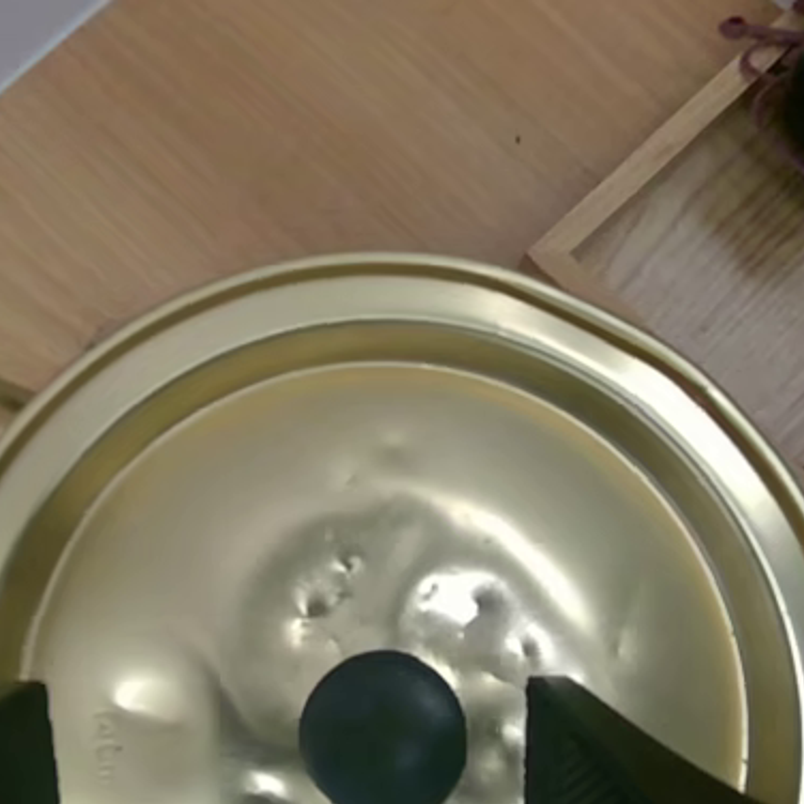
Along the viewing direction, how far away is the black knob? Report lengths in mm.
118 millimetres

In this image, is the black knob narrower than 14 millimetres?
No

